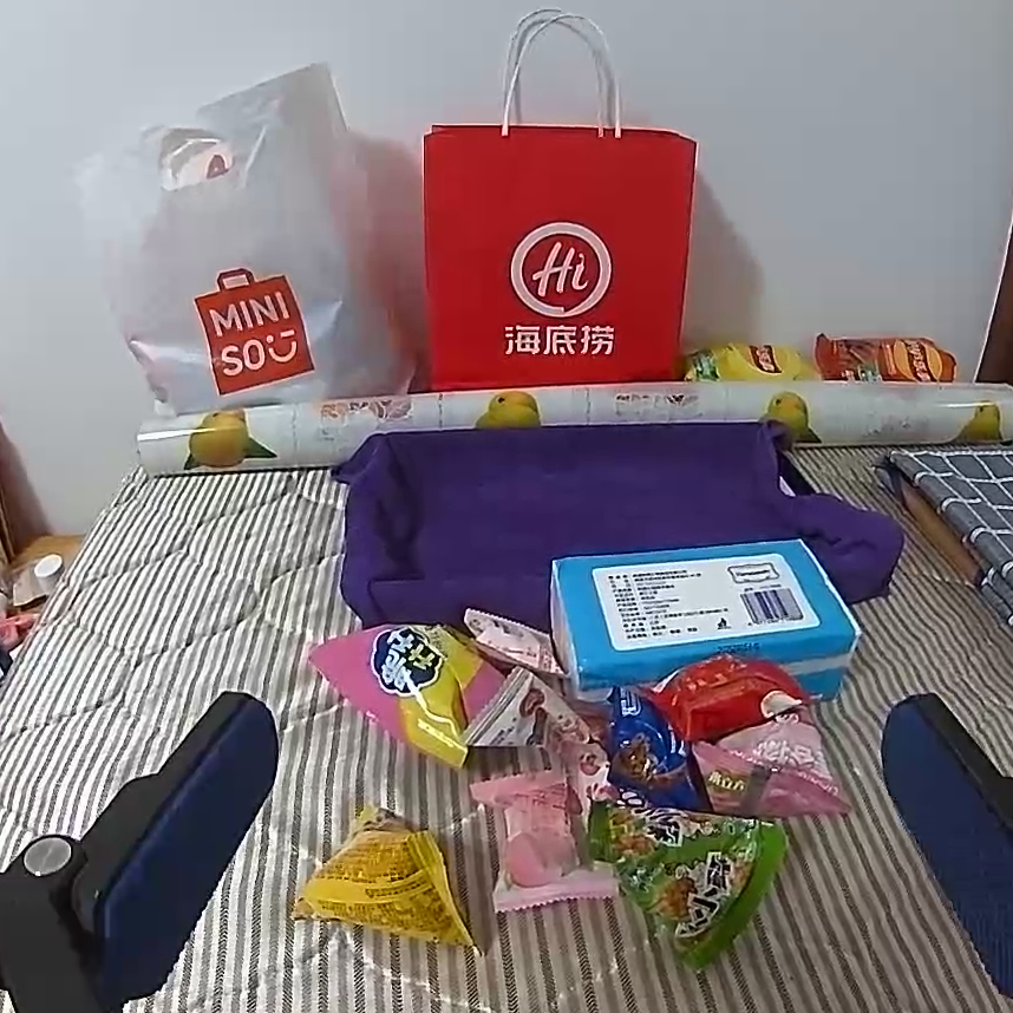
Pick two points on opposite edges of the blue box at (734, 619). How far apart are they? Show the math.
True size ≈ 16.5 cm
Opposite edges: (551, 619), (853, 619)
Size in pixels = 853 - 551 = 302 px
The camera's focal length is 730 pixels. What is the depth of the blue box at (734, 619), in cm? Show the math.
Depth = focal length * true size / size in pixels = 730 * 16.5 / 302 = 39.9 cm
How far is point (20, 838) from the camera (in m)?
0.264
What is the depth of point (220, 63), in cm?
52.9
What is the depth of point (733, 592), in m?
0.390
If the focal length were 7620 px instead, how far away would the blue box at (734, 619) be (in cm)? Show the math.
Depth = focal length * true size / size in pixels = 7620 * 16.5 / 302 = 416.3 cm
